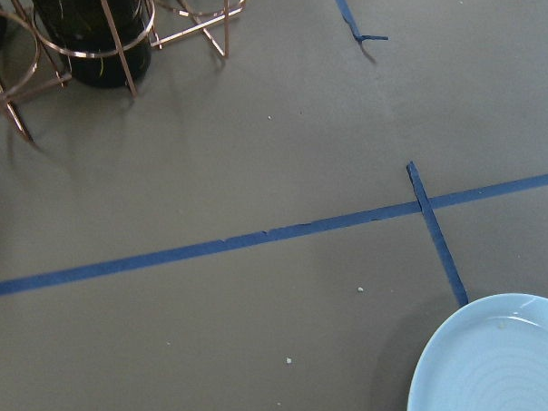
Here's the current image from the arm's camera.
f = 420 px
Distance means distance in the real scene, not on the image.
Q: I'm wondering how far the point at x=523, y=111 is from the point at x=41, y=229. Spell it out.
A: four hundred twenty-five millimetres
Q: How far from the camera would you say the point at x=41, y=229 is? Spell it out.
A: two hundred ninety-seven millimetres
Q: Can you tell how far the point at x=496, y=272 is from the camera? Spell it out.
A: three hundred thirty-one millimetres
